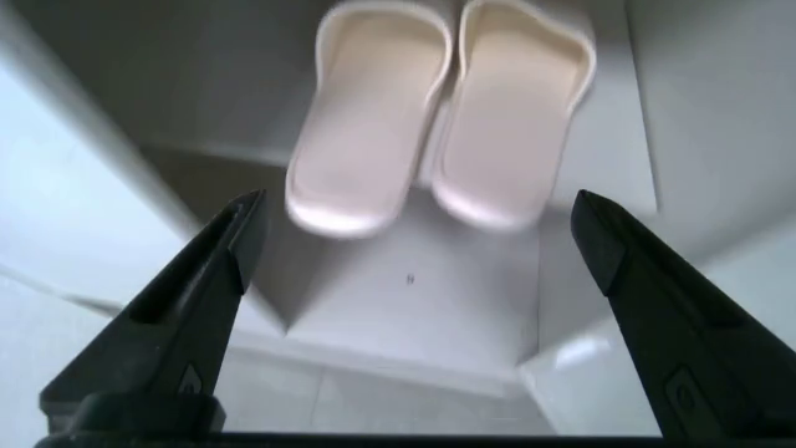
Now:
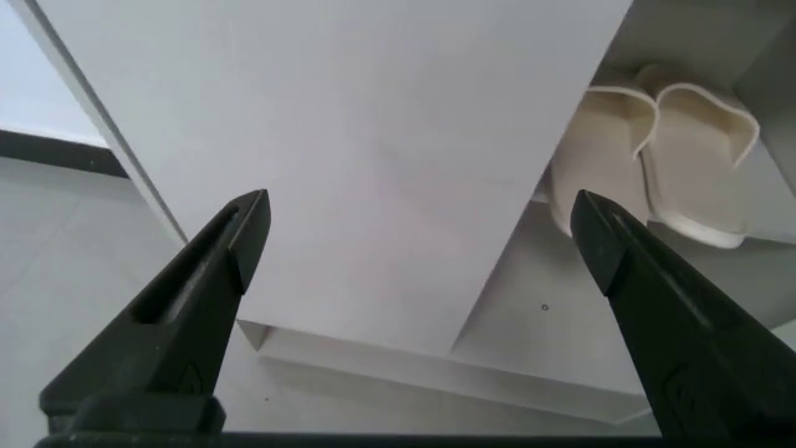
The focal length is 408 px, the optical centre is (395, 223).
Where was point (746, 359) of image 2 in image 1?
on the gripper
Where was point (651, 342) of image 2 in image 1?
on the gripper
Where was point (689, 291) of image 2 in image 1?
on the gripper
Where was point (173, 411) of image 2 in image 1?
on the gripper
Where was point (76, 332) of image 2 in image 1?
out of view
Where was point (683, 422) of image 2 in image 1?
on the gripper
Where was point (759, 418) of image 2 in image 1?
on the gripper
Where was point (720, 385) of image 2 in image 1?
on the gripper
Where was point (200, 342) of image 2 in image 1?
on the gripper
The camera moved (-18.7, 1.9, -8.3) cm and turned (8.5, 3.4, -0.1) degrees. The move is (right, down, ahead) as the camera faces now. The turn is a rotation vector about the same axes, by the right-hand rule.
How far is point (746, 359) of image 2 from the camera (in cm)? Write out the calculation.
Same point in image 1: it moves with the camera, so can't triangulate
Estimated depth ≈ 6.8 cm
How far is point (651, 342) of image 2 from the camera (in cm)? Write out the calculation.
Same point in image 1: it moves with the camera, so can't triangulate
Estimated depth ≈ 8.7 cm
